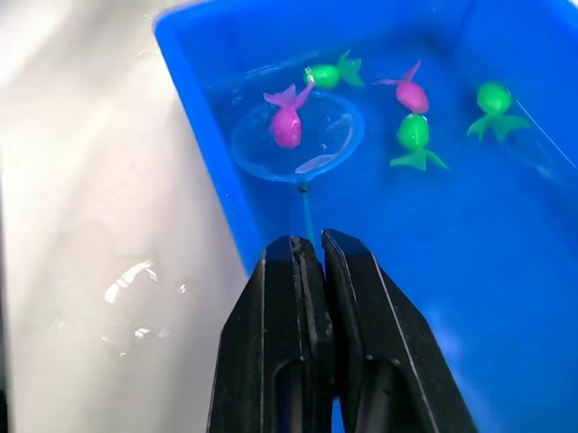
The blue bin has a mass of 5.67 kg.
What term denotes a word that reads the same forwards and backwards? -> A palindrome
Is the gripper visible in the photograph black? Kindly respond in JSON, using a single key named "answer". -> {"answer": "yes"}
What's the camera depth reading for the pink fish at (286, 124)? Report lengths in inches. Number only. -> 7.6
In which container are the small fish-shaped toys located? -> The small fish-shaped toys are in the blue bin.
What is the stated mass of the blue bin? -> The stated mass of the blue bin is 5.67 kg.
Which is the more faraway one, the point at (424, 149) or the point at (319, 273)? -> point at (424, 149)
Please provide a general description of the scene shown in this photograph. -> A blue plastic bin stands on a pale, shiny surface that appears to have wet spots. Inside the bin are several small green and pink fish-shaped toys, along with a small round net. The black fingers of a gripper extend into the view from the bottom edge.
